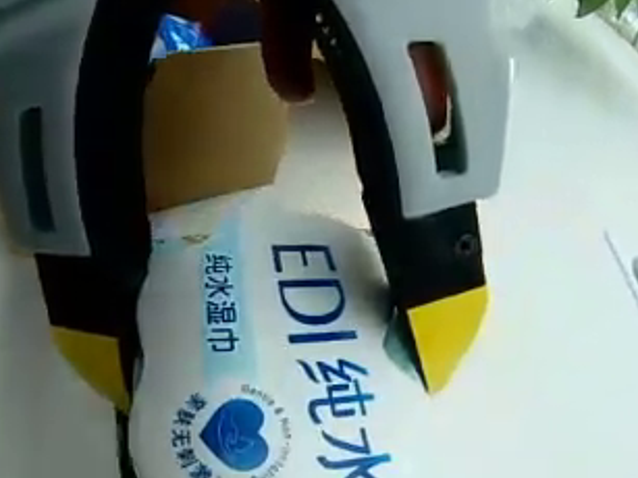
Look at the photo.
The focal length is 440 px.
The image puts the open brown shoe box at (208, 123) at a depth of 19.2 cm.
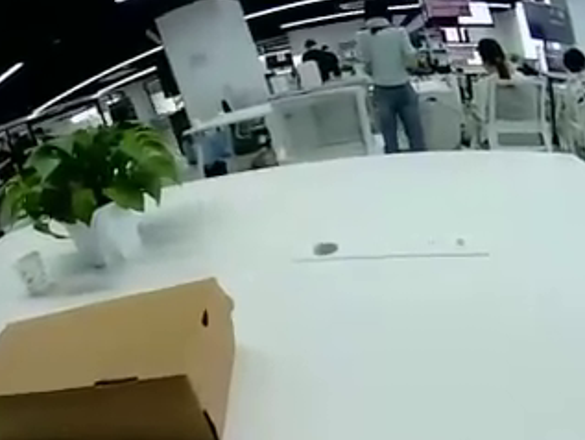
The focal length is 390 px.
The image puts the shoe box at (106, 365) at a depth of 27.8 cm.
